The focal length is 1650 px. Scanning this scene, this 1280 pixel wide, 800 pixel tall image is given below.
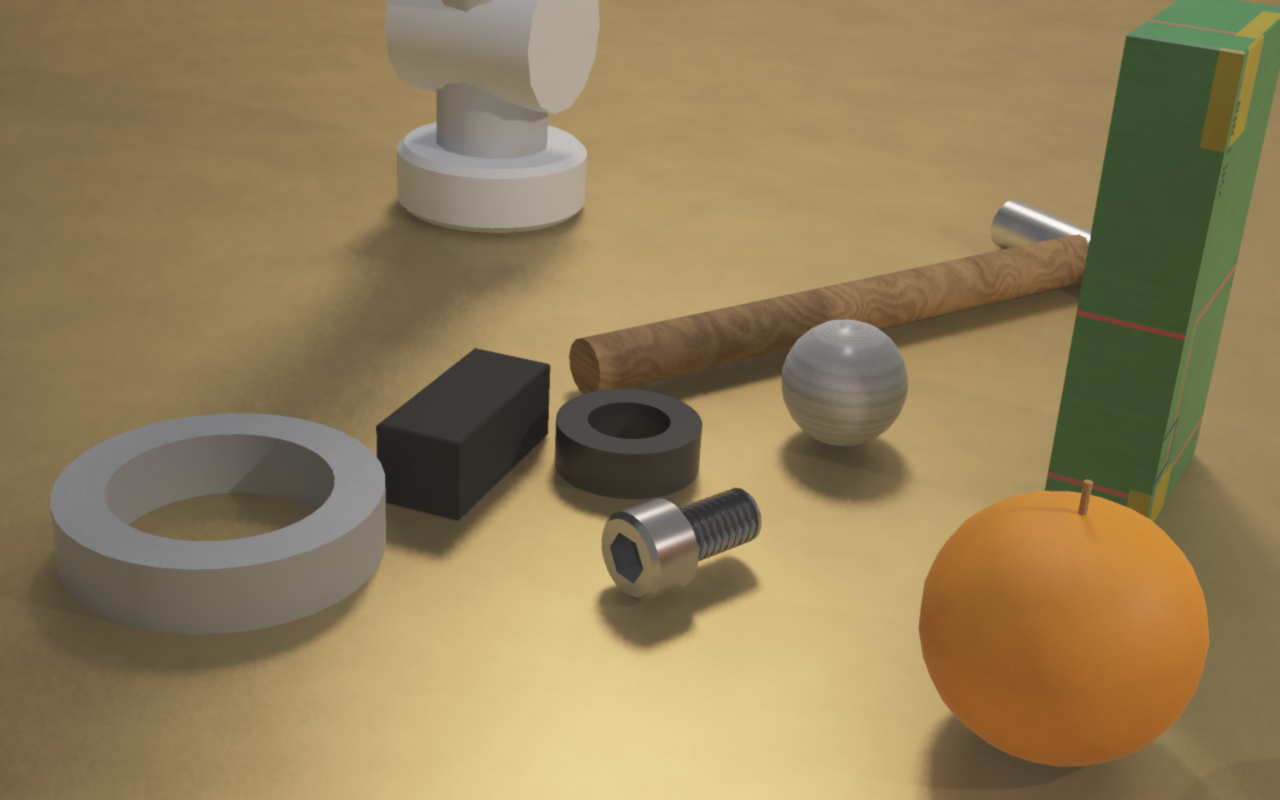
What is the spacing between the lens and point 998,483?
64.2cm

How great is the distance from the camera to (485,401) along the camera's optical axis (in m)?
0.611

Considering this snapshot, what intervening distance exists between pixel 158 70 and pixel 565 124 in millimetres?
293

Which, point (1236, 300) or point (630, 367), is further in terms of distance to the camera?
point (1236, 300)

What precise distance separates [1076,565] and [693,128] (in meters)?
0.662

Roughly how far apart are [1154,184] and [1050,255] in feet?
0.858

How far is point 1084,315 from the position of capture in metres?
0.585

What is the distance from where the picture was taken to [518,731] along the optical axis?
0.485m

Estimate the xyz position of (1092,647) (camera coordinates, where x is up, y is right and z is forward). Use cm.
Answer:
(-6.6, 12.1, 44.1)

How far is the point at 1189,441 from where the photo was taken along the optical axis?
65.1cm

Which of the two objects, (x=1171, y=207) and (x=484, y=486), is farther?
(x=484, y=486)

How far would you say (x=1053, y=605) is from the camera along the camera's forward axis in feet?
1.459

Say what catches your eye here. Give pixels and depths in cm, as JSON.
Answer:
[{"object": "ball", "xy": [844, 382], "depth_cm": 63.4}]

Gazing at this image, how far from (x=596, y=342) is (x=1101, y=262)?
0.691 feet

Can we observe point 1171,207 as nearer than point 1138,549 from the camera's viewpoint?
No

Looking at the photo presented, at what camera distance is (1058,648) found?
44.3 cm

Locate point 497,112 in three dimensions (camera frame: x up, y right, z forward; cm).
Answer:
(15.0, -7.4, 86.0)

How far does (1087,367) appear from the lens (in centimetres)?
59.1
